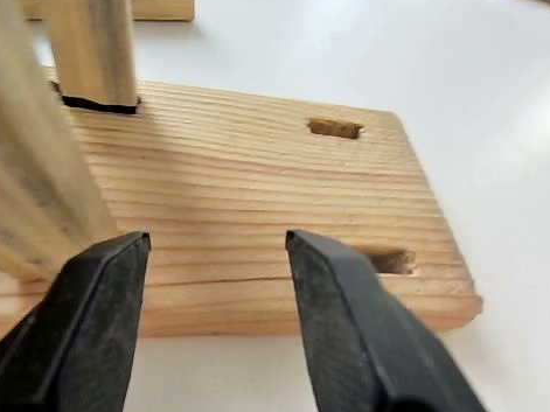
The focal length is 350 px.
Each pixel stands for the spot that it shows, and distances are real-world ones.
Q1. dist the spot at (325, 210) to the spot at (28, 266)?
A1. From the spot at (325, 210) to the spot at (28, 266) it is 11.5 cm.

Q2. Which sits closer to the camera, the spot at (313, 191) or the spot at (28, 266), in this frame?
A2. For the spot at (313, 191) versus the spot at (28, 266), closer to the camera is the spot at (28, 266).

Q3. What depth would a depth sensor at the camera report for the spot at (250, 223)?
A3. The spot at (250, 223) appears at a camera distance of 14.5 cm.

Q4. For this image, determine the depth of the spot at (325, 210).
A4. The distance between the lens and the spot at (325, 210) is 16.1 cm.

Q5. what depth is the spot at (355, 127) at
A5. The distance from the camera to the spot at (355, 127) comes out to 20.5 cm.

